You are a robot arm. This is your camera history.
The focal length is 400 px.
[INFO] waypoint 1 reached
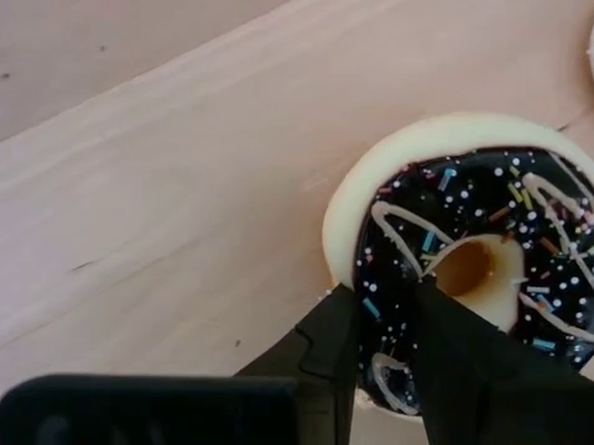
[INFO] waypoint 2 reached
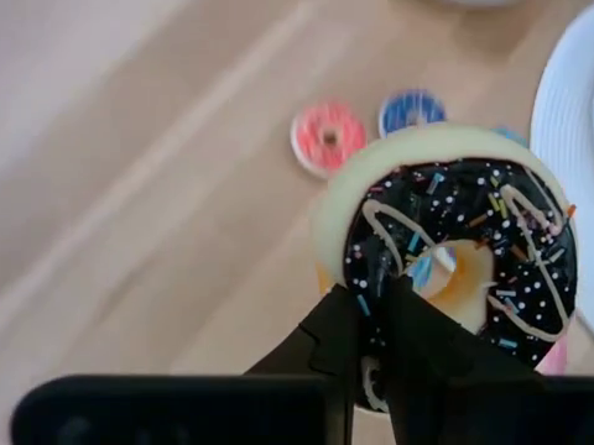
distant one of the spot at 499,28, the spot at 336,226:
spot at 499,28
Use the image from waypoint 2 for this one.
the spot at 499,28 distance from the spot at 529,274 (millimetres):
276
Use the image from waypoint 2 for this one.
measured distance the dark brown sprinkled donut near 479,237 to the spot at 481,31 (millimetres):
267
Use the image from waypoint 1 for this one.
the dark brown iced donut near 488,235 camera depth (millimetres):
94
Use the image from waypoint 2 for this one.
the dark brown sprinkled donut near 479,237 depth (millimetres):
101
